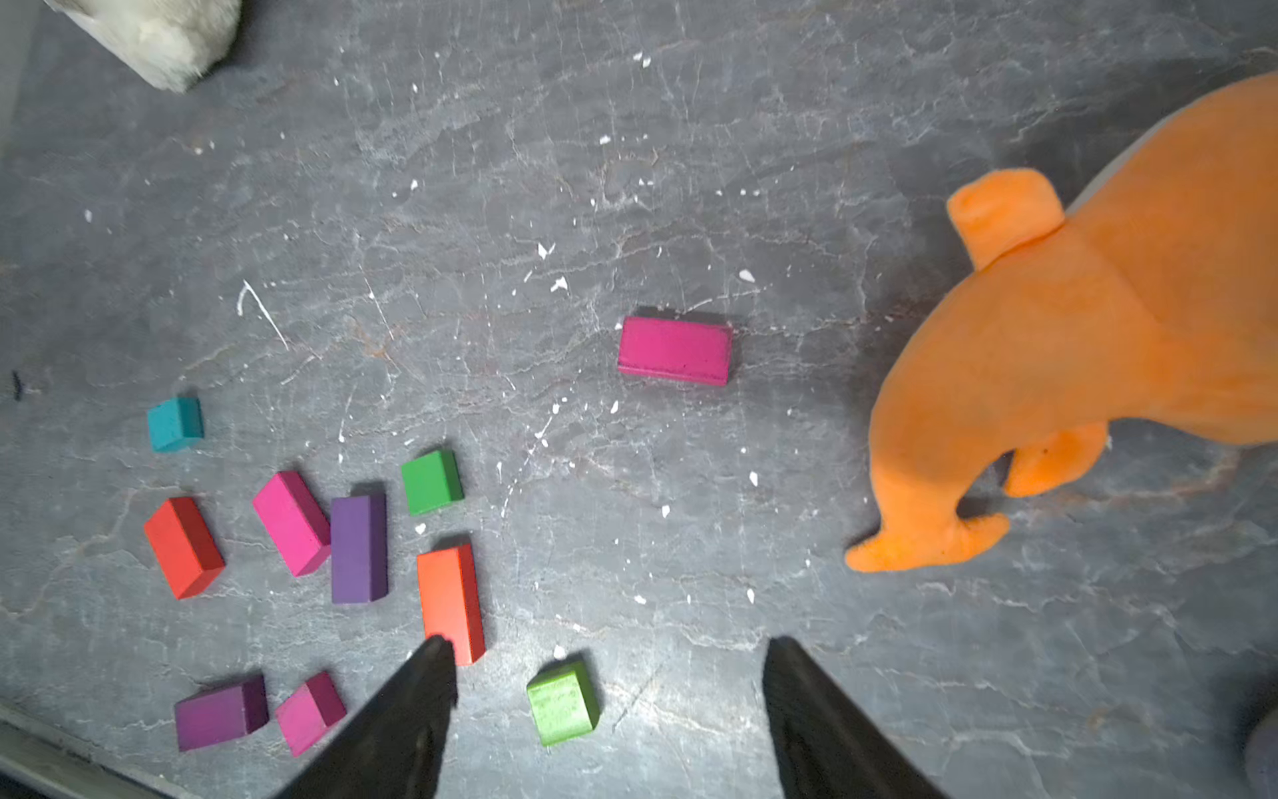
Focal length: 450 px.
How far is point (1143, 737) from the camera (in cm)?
19.5
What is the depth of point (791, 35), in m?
0.266
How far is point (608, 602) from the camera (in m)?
0.252
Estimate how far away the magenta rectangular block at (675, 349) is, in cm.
24.3
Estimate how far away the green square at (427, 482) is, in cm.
27.5
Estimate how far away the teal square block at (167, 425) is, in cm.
31.7
